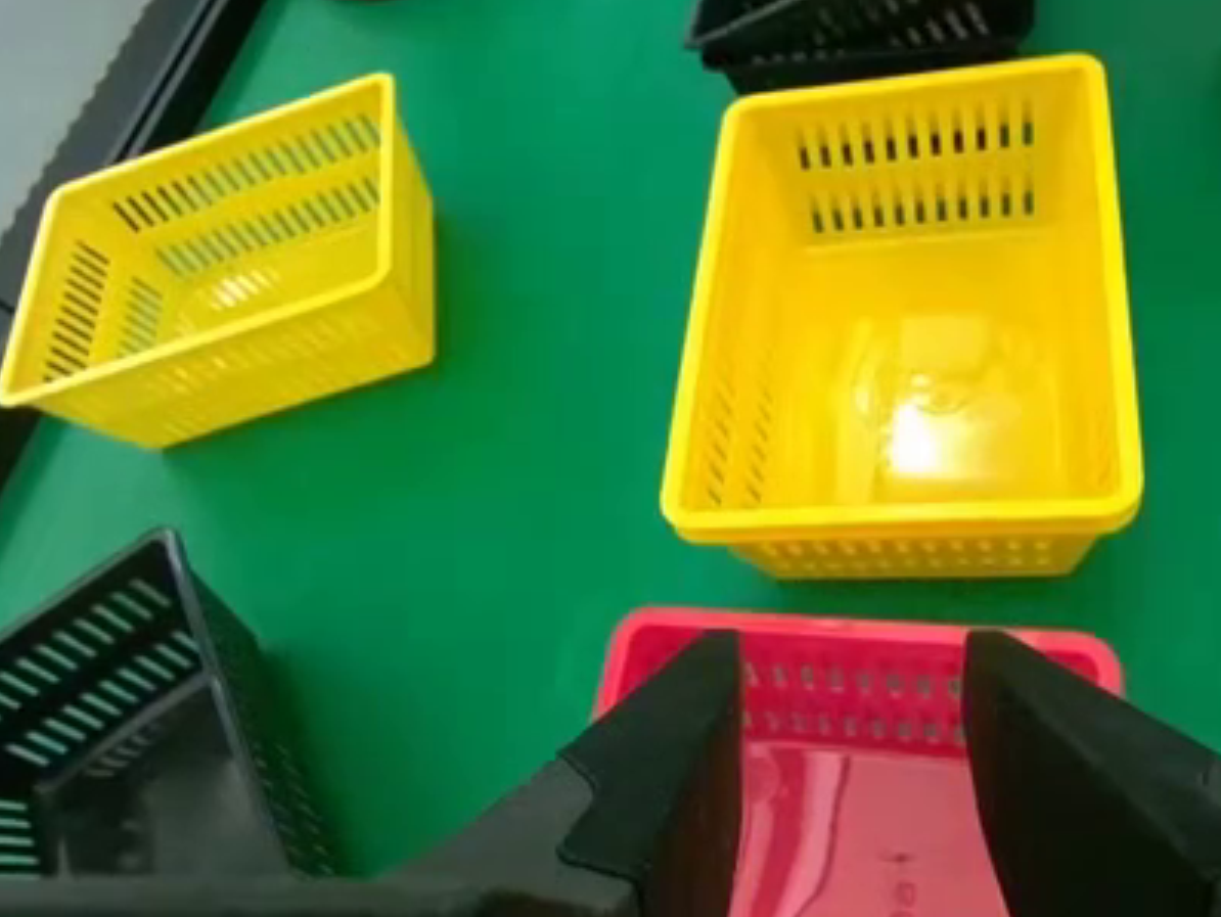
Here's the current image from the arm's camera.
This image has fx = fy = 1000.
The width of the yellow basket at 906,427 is 11.5 cm.
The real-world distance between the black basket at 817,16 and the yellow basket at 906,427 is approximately 14.2 cm.
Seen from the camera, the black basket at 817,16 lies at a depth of 33.2 cm.
